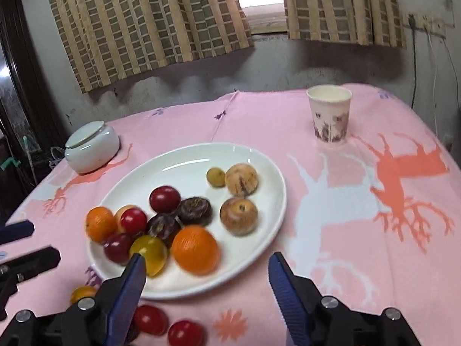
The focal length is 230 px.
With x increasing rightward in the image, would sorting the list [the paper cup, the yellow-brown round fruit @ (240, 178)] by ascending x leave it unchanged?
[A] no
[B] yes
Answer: [A]
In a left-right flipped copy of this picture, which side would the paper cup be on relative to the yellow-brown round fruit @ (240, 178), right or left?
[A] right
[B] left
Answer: [B]
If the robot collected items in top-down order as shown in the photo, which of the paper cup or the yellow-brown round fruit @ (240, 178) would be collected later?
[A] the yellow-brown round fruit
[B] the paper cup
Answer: [A]
